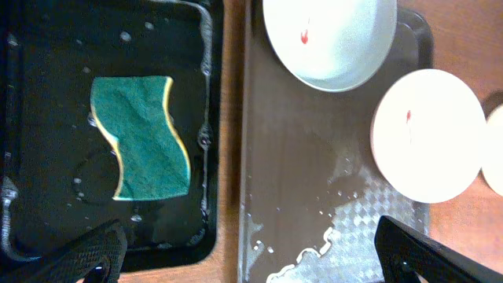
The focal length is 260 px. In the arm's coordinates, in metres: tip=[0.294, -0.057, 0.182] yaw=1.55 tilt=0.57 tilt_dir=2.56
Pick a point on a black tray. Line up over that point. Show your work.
Black tray: pixel (47, 64)
Spot straight below the gripper: (194, 176)
Error right in the picture ≈ -0.134 m
Error up in the picture ≈ 0.106 m
Picture right, in the arm's axes = (cos(yaw), sin(yaw)) = (cos(1.55), sin(1.55)) = (0.021, 1.000)
Picture up, in the arm's axes = (-sin(yaw), cos(yaw)) = (-1.000, 0.021)
Move = error right * picture right + error up * picture up = -0.134 * (0.021, 1.000) + 0.106 * (-1.000, 0.021) = (-0.109, -0.132) m
New position = tip + move = (0.294, -0.057) + (-0.109, -0.132) = (0.185, -0.189) m
Length of the move = sqrt((-0.109)^2 + (-0.132)^2) = 0.171 m
Lined up before the move (within 0.02 m)? 0.171 >= 0.02, so no
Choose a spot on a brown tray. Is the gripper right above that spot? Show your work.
Brown tray: pixel (299, 181)
Spot straight below the gripper: (194, 176)
Error right in the picture ≈ 0.128 m
Error up in the picture ≈ -0.010 m
Picture right, in the arm's axes = (cos(yaw), sin(yaw)) = (cos(1.55), sin(1.55)) = (0.021, 1.000)
Picture up, in the arm's axes = (-sin(yaw), cos(yaw)) = (-1.000, 0.021)
Move = error right * picture right + error up * picture up = 0.128 * (0.021, 1.000) + (-0.010) * (-1.000, 0.021) = (0.013, 0.128) m
New position = tip + move = (0.294, -0.057) + (0.013, 0.128) = (0.307, 0.071) m
Length of the move = sqrt(0.013^2 + 0.128^2) = 0.129 m
Lined up (within 0.02 m)? 0.129 >= 0.02, so no
